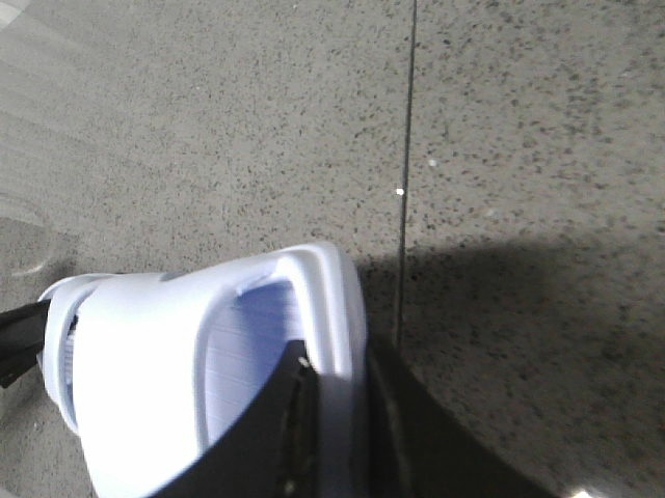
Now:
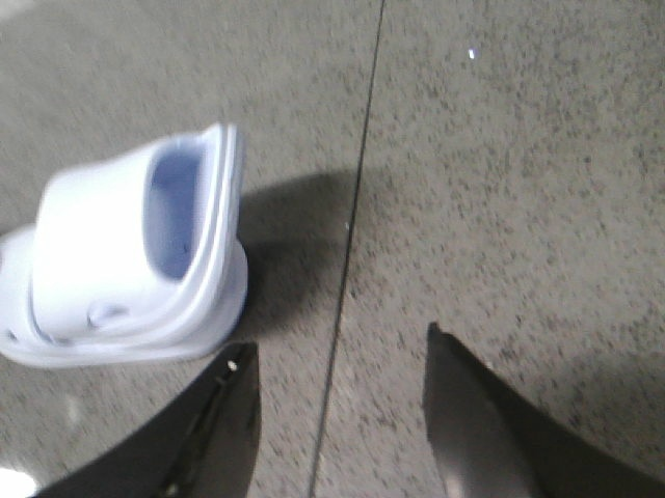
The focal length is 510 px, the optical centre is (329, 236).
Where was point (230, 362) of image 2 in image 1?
on the gripper
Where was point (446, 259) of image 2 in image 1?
[521, 229]
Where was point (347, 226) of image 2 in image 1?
[400, 193]
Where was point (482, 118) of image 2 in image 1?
[561, 33]
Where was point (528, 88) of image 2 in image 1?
out of view
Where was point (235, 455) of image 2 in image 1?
on the gripper
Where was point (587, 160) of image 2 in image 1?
out of view
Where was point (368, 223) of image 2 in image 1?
[424, 187]
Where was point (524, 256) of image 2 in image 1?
[625, 221]
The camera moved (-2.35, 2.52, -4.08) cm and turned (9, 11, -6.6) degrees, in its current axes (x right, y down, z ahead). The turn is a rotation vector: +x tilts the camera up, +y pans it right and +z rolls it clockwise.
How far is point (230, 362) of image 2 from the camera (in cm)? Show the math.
Same point in image 1: it moves with the camera, so can't triangulate
Depth ≈ 10.1 cm
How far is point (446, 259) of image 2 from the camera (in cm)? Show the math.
Same point in image 1: (521, 229)
Lens distortion: small
Corrected for the turn = (521, 229) rotated by (-9, -11, 6.6) degrees = (412, 324)
Disparity in y = 324 − 259 = 65 px
Pixels from centre = 324 − 236 = 88 px
Depth = (focal length × move down − pixels from centre × move ahead) / disparity = (510 × 2.52 − 88 × (-4.08)) / 65 = (1285.2 − (-359.04)) / 65 = 1644.24 / 65 = 25.3 cm
